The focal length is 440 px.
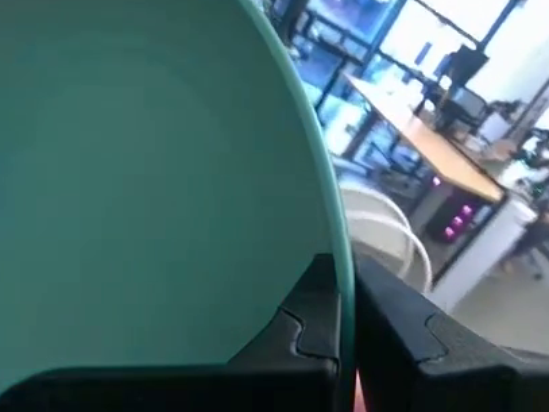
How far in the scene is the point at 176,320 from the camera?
0.14 metres

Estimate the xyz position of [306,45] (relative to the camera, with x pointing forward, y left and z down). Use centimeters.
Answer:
(436.2, -33.0, -160.9)

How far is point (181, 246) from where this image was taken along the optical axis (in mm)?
139

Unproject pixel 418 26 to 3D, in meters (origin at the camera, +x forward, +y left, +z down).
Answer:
(4.234, -1.443, -1.794)

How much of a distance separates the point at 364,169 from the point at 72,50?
157.38 inches

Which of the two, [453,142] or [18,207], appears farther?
[453,142]

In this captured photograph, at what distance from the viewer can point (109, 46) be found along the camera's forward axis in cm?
14.3

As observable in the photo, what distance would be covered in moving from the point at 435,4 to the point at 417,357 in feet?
15.90

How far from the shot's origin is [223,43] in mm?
120

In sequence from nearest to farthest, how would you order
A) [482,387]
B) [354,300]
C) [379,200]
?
1. [482,387]
2. [354,300]
3. [379,200]

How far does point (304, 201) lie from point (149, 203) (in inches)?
2.19

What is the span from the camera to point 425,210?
3.07 meters

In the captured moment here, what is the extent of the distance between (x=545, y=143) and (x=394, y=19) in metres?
1.92

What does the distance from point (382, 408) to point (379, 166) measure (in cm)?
402.5

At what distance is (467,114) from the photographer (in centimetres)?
420.8

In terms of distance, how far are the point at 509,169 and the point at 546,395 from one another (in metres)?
3.94

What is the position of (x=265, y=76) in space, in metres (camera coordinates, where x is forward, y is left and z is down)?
(0.114, 0.002, -0.034)

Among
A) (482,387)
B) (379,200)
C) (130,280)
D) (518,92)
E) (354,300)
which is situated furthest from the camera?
(518,92)

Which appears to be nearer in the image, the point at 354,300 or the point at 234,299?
the point at 354,300

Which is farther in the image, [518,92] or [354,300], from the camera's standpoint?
[518,92]

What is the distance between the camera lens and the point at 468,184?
107.52 inches

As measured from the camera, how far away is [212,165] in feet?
0.43

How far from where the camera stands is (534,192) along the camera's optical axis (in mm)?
3358
